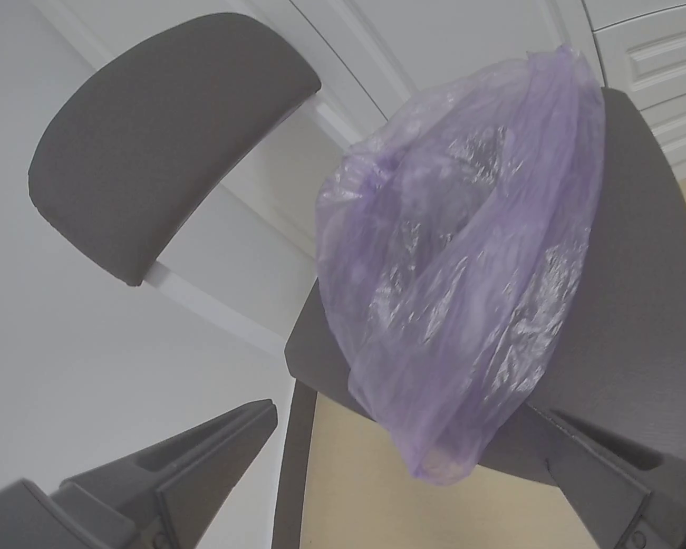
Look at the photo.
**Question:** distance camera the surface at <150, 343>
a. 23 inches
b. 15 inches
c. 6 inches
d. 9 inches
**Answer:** a

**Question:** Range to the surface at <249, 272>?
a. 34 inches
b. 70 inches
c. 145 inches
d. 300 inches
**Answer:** a

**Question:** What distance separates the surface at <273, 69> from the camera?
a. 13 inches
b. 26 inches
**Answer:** a

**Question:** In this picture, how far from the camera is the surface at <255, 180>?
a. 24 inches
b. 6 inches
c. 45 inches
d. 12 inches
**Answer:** a

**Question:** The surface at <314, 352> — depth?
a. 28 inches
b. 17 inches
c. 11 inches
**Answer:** c

